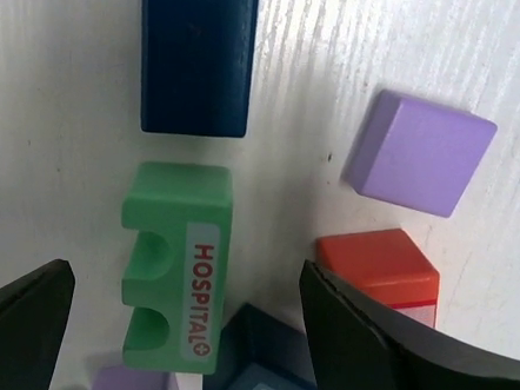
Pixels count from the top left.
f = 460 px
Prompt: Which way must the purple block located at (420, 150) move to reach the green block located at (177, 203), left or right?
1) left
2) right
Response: 1

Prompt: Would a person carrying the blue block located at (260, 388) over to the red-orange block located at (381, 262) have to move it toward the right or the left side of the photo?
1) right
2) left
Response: 1

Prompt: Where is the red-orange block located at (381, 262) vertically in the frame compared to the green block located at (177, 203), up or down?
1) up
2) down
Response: 2

